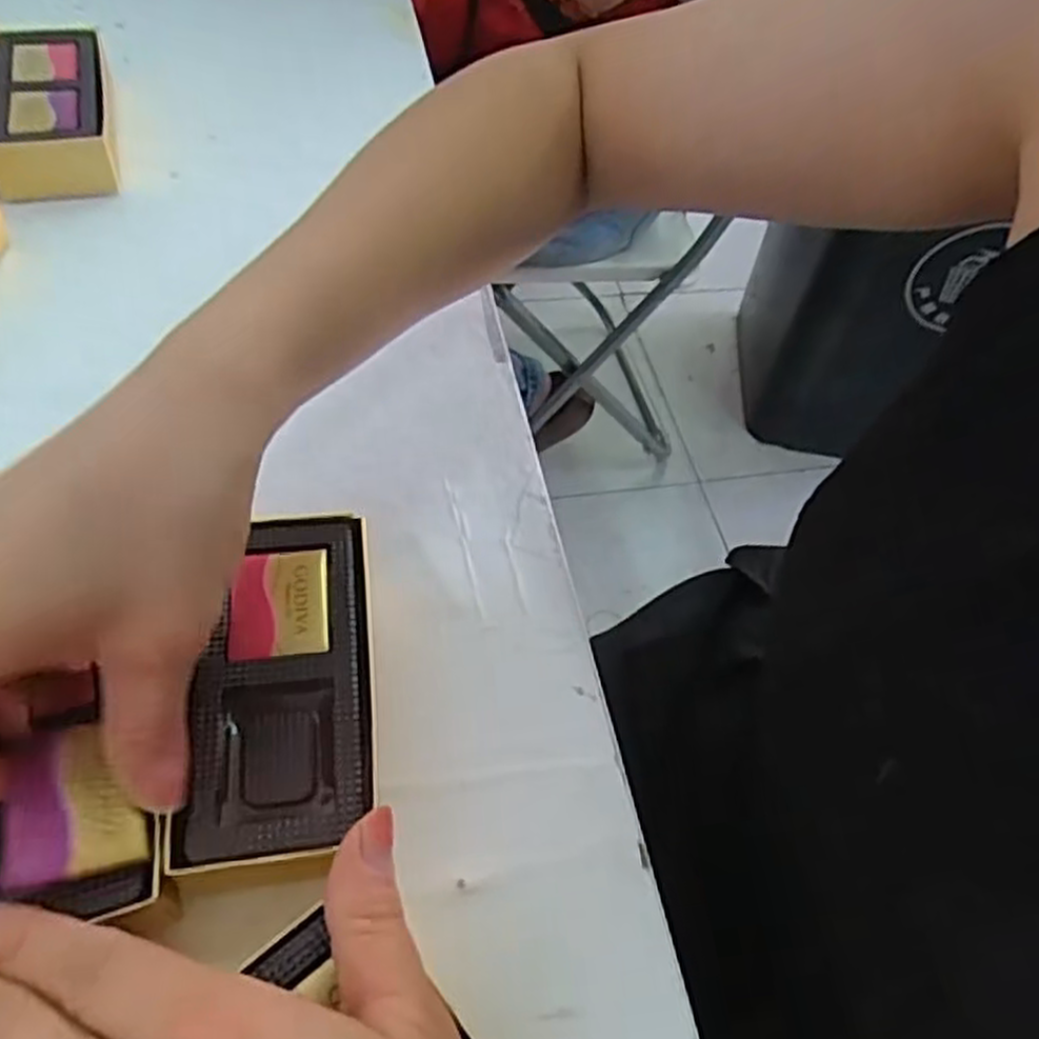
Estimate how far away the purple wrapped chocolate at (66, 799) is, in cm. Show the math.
Opposite edges: (75, 723), (75, 882)
True span ≈ 4.3 cm
Span in the image = 882 − 723 = 159 px
Focal length ≈ 820 px
Distance from the camera = focal length × true span / span in the image = 820 × 4.3 / 159 = 22.2 cm
